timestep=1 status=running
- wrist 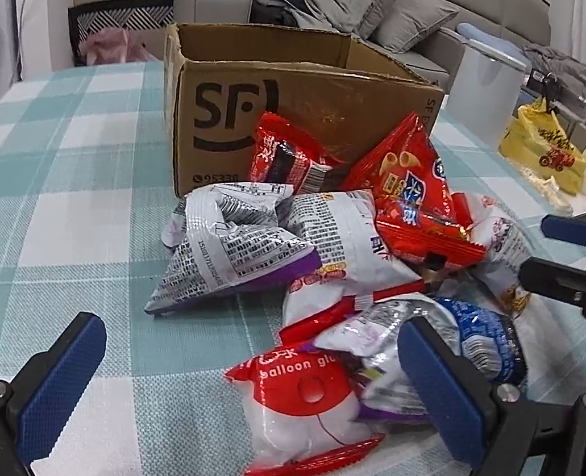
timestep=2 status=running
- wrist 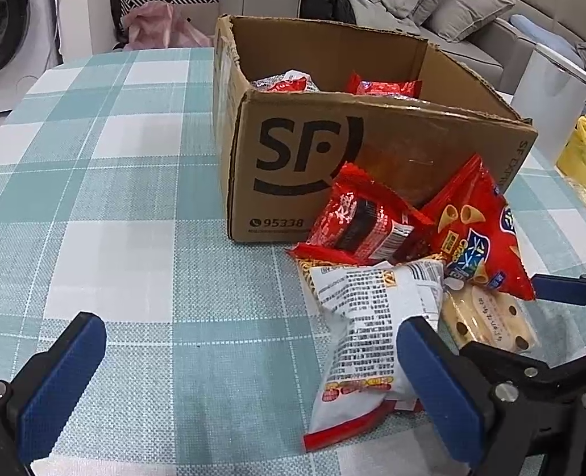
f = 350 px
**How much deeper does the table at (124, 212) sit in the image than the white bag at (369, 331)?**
About 0.083 meters.

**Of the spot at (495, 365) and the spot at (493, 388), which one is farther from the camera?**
The spot at (495, 365).

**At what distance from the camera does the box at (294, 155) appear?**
About 0.175 meters.

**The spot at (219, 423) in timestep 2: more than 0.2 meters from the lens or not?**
No.

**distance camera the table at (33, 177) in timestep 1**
About 0.241 meters.

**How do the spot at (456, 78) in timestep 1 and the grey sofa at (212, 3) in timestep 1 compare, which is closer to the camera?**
The spot at (456, 78) in timestep 1.

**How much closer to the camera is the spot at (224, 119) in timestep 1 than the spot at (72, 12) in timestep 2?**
0.662 meters.

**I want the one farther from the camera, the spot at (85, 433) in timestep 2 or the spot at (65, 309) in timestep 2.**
The spot at (65, 309) in timestep 2.

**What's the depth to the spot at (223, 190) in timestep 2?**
About 0.228 meters.

